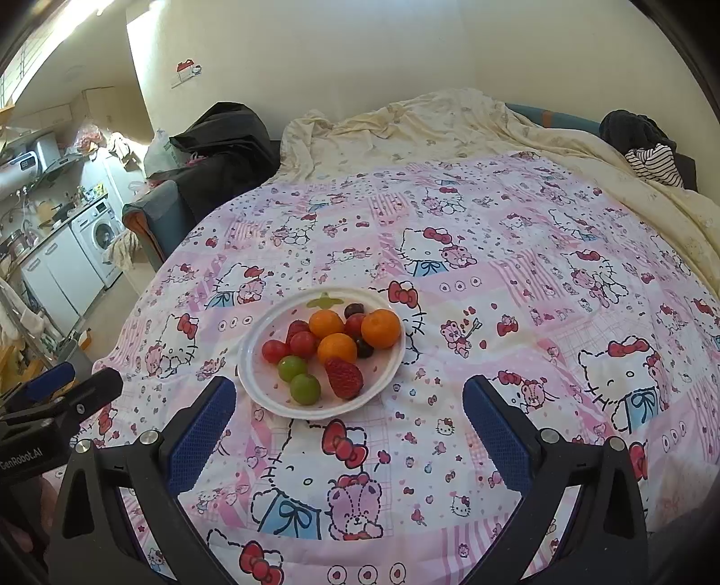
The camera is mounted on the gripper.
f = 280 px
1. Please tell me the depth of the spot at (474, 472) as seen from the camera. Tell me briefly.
That's 17.4 centimetres.
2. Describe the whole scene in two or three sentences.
A round plate of colourful fruit sits on a bed covered with a pink and white cartoon cat print, with a cream cover bunched up towards the back. Dark items are piled at the far corners of the bed, and a kitchen area with a front-loading washing machine can be seen on the left. The two jaws of a black gripper with blue pads reach in from the bottom of the view.
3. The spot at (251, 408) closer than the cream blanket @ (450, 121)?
yes
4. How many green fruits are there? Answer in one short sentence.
There are two green fruits.
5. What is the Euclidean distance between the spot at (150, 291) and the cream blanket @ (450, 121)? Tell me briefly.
The distance is about 143.0 centimetres.
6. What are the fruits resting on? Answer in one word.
Plate
